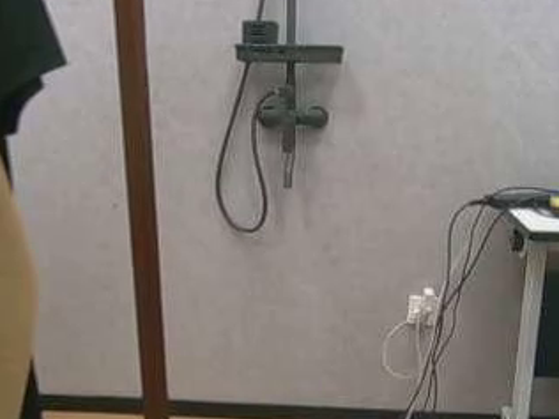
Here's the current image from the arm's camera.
Prompt: Tell which is farther away: the spot at 167,271 or the spot at 11,257.
Response: the spot at 167,271

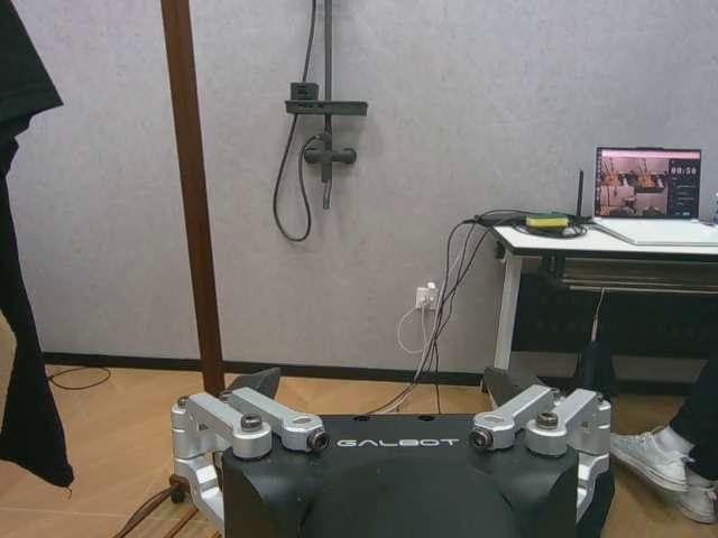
Prompt: Tell which is farther away: the spot at 554,64 or the spot at 466,401.
Response: the spot at 466,401

